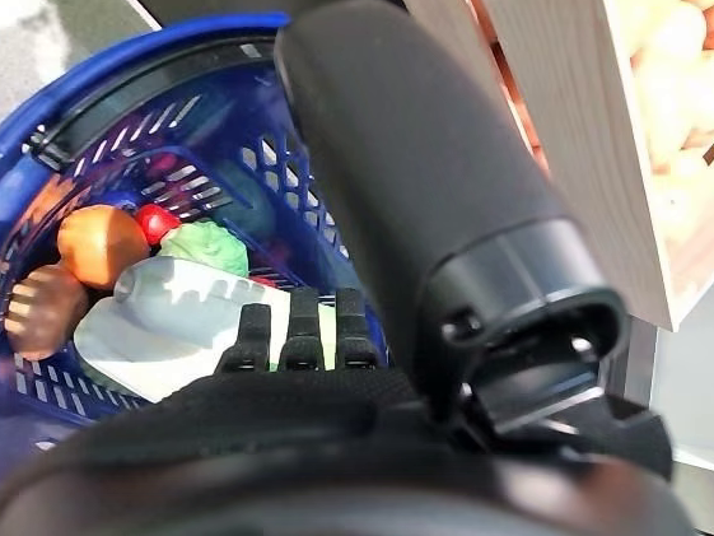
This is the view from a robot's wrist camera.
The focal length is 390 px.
the depth at the surface at 231,261?
a: 0.347 m
b: 0.631 m
a: 0.347 m
What's the range from the camera to the surface at 514,239?
a: 0.036 m
b: 0.054 m
c: 0.121 m
d: 0.081 m
b: 0.054 m
Can you see whether the surface at 206,194 or the surface at 14,313 is farther from the camera?
a: the surface at 14,313
b: the surface at 206,194
b: the surface at 206,194
Distance of the surface at 83,122 from the lens?
a: 0.517 m
b: 0.138 m
c: 0.267 m
b: 0.138 m
Say the depth of the surface at 57,362.
a: 0.505 m
b: 0.295 m
c: 1.477 m
d: 0.863 m
b: 0.295 m
Find the depth of the surface at 87,205.
a: 0.312 m
b: 0.474 m
a: 0.312 m
